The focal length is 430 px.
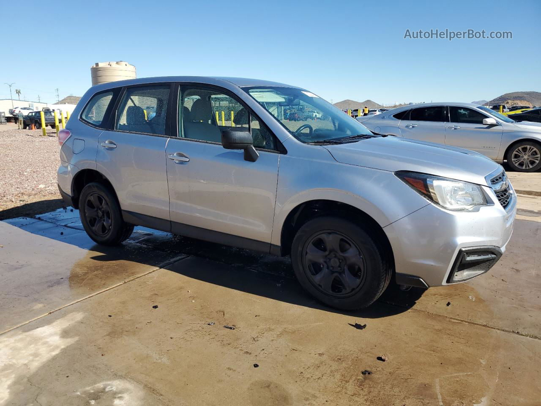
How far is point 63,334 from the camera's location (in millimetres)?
3057

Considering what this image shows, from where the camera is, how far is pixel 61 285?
3.90 m

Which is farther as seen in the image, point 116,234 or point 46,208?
point 46,208

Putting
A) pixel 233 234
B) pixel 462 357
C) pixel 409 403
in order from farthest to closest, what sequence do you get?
1. pixel 233 234
2. pixel 462 357
3. pixel 409 403

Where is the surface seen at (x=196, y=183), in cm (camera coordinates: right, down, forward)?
(-67, -17, 391)

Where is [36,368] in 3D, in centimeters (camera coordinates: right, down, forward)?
(-144, 102, 265)

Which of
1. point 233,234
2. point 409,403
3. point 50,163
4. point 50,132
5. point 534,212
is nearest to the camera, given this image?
point 409,403

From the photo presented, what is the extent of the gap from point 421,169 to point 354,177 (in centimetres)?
46

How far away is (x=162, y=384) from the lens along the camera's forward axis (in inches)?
98.4

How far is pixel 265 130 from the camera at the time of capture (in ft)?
11.8

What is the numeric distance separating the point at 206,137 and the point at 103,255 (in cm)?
186

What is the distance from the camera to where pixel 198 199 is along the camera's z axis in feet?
12.9

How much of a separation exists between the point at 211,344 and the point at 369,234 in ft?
4.44

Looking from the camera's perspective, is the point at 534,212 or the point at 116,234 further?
the point at 534,212

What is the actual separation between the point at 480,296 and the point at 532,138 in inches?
300

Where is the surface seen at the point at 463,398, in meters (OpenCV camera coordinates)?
(1.07, 1.08, 2.38)

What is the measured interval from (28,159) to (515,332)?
13348 millimetres

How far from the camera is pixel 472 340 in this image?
298 cm

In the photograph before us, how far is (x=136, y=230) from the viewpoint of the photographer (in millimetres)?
5652

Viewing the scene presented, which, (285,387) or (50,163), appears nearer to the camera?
(285,387)

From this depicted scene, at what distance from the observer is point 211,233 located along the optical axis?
156 inches

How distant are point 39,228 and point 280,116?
388cm

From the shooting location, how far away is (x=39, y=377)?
8.42ft
